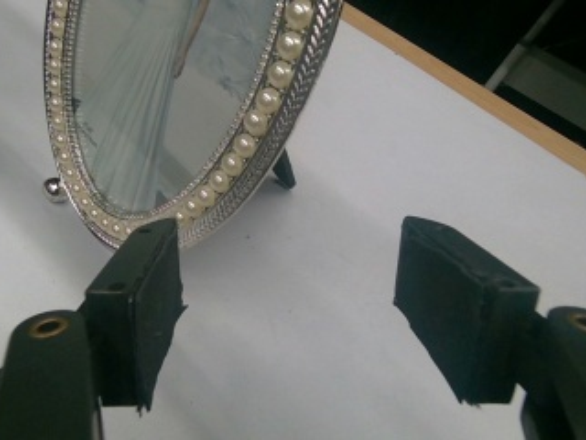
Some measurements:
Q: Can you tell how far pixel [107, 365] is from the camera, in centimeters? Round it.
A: 7
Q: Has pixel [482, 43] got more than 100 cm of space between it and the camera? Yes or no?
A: Yes
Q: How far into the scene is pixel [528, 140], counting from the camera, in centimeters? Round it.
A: 38
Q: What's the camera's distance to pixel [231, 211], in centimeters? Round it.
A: 13
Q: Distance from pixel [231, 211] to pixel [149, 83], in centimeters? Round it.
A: 6
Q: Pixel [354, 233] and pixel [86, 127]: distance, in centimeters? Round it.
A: 15
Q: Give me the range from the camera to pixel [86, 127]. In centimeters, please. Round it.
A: 16
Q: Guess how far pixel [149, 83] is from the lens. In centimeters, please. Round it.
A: 15
